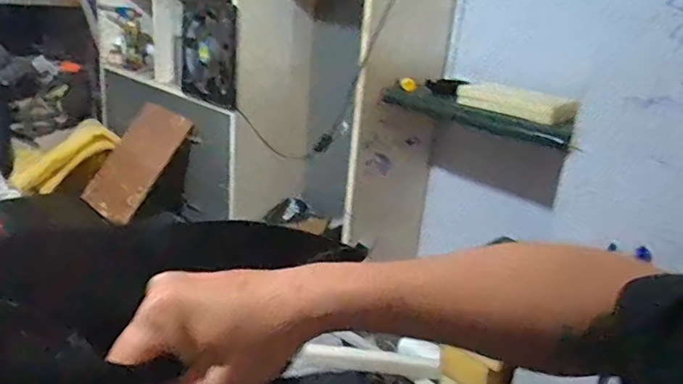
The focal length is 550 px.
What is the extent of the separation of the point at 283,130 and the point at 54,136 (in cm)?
111.4

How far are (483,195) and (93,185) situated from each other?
1293 mm

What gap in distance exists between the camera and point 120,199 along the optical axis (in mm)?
1754

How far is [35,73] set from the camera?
7.380ft

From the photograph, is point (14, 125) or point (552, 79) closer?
point (552, 79)

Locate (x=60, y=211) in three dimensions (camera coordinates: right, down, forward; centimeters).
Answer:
(-92.8, 6.6, 180.5)

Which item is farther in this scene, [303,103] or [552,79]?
[303,103]

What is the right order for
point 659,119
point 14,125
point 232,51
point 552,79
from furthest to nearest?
point 14,125
point 232,51
point 552,79
point 659,119

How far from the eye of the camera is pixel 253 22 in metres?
1.567

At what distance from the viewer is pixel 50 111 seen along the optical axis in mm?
2259

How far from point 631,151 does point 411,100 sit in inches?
18.27

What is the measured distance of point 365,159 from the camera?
1.358 meters

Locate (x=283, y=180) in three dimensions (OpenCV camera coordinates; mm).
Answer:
(-189, -36, 1768)

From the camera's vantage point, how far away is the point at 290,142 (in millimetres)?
1734

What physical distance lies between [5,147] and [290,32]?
1.373 metres

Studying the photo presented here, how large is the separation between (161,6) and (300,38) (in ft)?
1.732

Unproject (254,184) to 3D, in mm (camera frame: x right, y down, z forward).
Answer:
(-278, -24, 1753)

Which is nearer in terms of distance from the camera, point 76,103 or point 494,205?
point 494,205

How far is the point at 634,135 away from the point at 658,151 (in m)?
0.050

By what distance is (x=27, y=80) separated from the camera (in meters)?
2.234

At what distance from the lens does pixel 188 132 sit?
172.4cm

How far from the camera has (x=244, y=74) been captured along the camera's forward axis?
1.635 meters

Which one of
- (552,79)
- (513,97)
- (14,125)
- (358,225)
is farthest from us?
(14,125)
